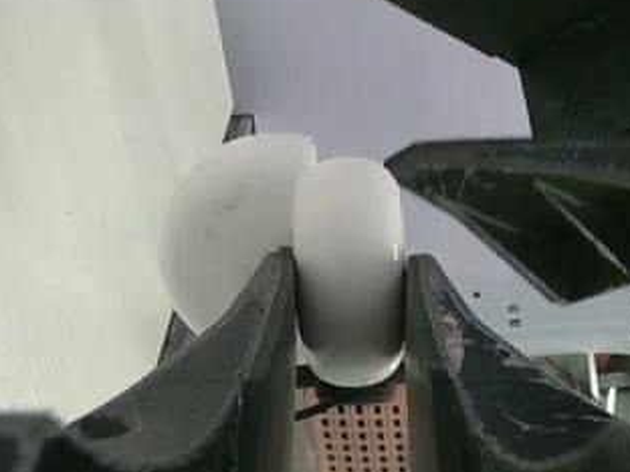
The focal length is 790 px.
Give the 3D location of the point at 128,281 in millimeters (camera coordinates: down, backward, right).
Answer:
(23, -423, -97)

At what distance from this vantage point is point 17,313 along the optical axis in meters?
0.30

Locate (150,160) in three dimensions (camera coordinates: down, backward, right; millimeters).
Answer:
(-46, -479, -98)

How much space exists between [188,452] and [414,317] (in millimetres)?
62

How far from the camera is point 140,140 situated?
0.46m

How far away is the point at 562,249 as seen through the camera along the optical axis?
223mm

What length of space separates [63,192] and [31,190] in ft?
0.10

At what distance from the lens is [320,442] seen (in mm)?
1032

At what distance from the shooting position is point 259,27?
0.77 meters

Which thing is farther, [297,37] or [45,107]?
[297,37]

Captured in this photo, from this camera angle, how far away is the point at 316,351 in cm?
14.4

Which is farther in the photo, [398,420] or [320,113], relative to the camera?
[398,420]

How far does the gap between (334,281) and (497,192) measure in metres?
0.08

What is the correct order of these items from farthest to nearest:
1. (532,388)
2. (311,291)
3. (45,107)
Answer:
(45,107) > (311,291) > (532,388)

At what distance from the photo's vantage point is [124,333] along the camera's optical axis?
0.41m

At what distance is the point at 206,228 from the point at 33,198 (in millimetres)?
183

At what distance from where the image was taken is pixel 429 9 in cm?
23.1

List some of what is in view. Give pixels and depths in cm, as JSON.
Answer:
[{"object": "open white charging case", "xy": [350, 208], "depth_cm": 13.6}]
